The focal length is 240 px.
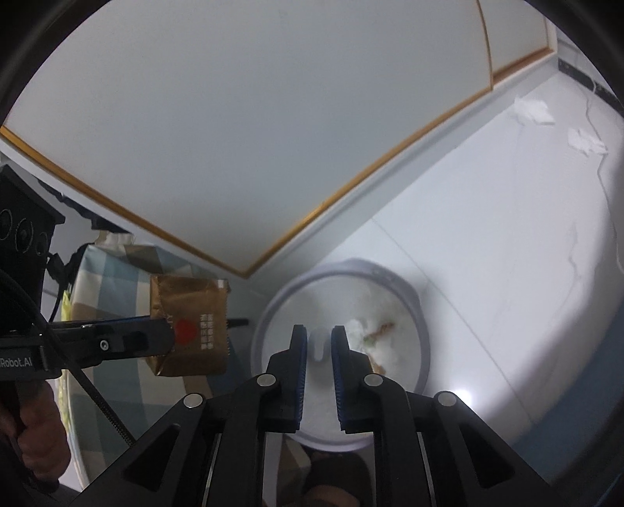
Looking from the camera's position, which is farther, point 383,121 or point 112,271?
point 383,121

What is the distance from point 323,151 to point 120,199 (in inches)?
12.52

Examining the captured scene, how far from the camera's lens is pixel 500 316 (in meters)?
0.332

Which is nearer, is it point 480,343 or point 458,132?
point 480,343

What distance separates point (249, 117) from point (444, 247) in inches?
16.16

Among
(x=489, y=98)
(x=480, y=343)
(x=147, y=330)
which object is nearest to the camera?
(x=147, y=330)

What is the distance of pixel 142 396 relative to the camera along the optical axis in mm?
203

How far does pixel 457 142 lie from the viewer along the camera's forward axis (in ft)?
1.538

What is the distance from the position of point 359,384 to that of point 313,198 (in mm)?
384

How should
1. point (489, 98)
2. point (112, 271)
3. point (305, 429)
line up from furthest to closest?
point (489, 98) > point (112, 271) > point (305, 429)

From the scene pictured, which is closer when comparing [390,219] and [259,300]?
[390,219]

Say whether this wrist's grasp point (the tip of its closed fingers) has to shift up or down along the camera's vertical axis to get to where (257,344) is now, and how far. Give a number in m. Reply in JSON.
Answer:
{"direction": "down", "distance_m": 0.055}

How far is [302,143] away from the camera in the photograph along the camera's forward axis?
0.326 metres

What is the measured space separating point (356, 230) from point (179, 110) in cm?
43.3

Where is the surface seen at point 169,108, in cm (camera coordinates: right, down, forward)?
(-17.5, -19.2, 19.5)

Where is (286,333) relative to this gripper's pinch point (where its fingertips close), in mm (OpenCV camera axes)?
(-42, 45, 175)

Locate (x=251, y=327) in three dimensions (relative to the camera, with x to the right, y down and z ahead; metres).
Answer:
(-0.171, 0.147, 0.596)

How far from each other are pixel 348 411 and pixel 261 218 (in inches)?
14.66

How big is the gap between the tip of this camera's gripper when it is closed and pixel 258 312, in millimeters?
499

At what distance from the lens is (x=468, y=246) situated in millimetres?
403

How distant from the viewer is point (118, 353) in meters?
0.085

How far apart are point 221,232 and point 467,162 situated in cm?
56.1

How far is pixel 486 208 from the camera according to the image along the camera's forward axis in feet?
1.326

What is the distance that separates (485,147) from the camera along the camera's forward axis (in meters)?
0.440

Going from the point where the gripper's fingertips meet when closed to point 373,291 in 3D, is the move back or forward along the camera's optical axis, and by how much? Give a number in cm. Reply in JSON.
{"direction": "forward", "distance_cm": 12.2}

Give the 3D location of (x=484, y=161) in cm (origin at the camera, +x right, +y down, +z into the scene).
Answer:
(40.0, -26.2, 43.3)

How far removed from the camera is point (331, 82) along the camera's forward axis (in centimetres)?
26.4
